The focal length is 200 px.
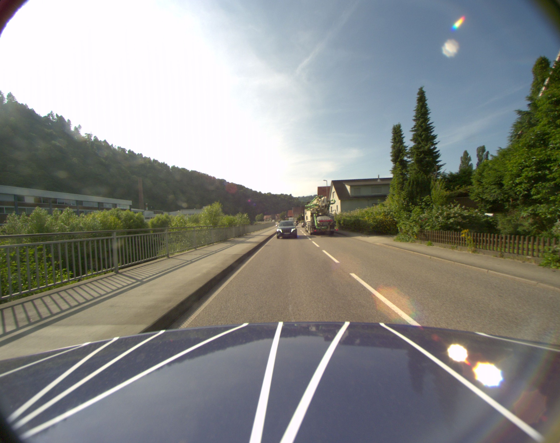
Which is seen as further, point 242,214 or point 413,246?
point 242,214

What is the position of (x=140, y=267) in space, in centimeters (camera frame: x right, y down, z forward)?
(-470, 145, 659)

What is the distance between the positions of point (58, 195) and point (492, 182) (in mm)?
73906

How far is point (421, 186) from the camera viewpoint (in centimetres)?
1642

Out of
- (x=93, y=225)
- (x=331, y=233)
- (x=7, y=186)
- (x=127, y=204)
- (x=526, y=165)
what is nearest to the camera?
(x=526, y=165)

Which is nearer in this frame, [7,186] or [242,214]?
[242,214]

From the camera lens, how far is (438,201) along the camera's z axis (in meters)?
17.8

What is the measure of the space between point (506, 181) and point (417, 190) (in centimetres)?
722

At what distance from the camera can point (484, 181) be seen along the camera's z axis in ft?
38.0

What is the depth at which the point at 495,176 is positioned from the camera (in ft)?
32.3

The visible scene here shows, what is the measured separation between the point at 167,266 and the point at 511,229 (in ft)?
56.0

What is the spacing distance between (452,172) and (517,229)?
19178mm

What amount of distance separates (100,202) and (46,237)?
42.0m

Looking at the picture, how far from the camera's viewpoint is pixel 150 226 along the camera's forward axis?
4616 cm

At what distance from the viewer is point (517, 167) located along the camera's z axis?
8.18m

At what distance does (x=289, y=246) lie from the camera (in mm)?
12871

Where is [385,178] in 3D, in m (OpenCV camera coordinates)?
(21.28, -9.26, 40.07)

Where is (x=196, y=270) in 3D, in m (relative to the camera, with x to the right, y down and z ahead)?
(-2.73, 1.49, 6.36)

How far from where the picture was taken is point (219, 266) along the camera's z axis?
673 centimetres

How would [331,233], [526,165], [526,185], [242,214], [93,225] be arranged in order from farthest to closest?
1. [93,225]
2. [242,214]
3. [331,233]
4. [526,185]
5. [526,165]

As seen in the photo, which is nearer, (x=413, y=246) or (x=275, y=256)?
(x=275, y=256)

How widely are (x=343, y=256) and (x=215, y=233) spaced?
846 centimetres

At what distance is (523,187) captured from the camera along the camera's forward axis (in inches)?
342
